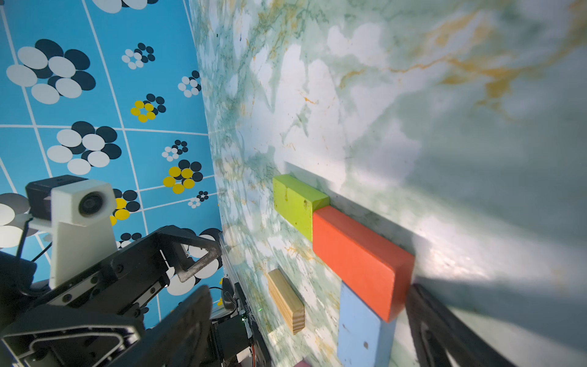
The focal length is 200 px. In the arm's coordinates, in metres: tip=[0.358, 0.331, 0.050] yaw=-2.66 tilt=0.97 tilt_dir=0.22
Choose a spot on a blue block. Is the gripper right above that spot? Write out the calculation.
Blue block: pixel (365, 334)
Going straight down, the gripper lands at: (345, 274)
Error right in the image ≈ 0.015 m
Error up in the image ≈ -0.026 m
Image right, in the arm's axes = (cos(yaw), sin(yaw)) = (cos(-2.66), sin(-2.66)) = (-0.886, -0.463)
Image up, in the arm's axes = (-sin(yaw), cos(yaw)) = (0.463, -0.886)
Move = error right × image right + error up × image up = 0.015 × (-0.886, -0.463) + (-0.026) × (0.463, -0.886) = (-0.025, 0.016) m
Goal = tip + move = (0.358, 0.331) + (-0.025, 0.016) = (0.333, 0.347) m
Length of the move = √((-0.025)² + 0.016²) = 0.030 m
Lined up (within 0.02 m)? 0.030 ≥ 0.02, so no
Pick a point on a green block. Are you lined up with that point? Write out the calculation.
Green block: pixel (298, 199)
Going straight down, the gripper lands at: (345, 274)
Error right in the image ≈ -0.047 m
Error up in the image ≈ 0.025 m
Image right, in the arm's axes = (cos(yaw), sin(yaw)) = (cos(-2.66), sin(-2.66)) = (-0.886, -0.463)
Image up, in the arm's axes = (-sin(yaw), cos(yaw)) = (0.463, -0.886)
Move = error right × image right + error up × image up = -0.047 × (-0.886, -0.463) + 0.025 × (0.463, -0.886) = (0.053, 0.000) m
Goal = tip + move = (0.358, 0.331) + (0.053, 0.000) = (0.411, 0.331) m
Length of the move = √(0.053² + 0.000²) = 0.053 m
Lined up (within 0.02 m)? 0.053 ≥ 0.02, so no
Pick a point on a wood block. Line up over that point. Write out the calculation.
Wood block: pixel (370, 263)
Going straight down, the gripper lands at: (345, 274)
Error right in the image ≈ 0.015 m
Error up in the image ≈ 0.014 m
Image right, in the arm's axes = (cos(yaw), sin(yaw)) = (cos(-2.66), sin(-2.66)) = (-0.886, -0.463)
Image up, in the arm's axes = (-sin(yaw), cos(yaw)) = (0.463, -0.886)
Move = error right × image right + error up × image up = 0.015 × (-0.886, -0.463) + 0.014 × (0.463, -0.886) = (-0.007, -0.019) m
Goal = tip + move = (0.358, 0.331) + (-0.007, -0.019) = (0.351, 0.312) m
Length of the move = √((-0.007)² + (-0.019)²) = 0.02025 m
Lined up before the move (within 0.02 m)? 0.02025 ≥ 0.02, so no
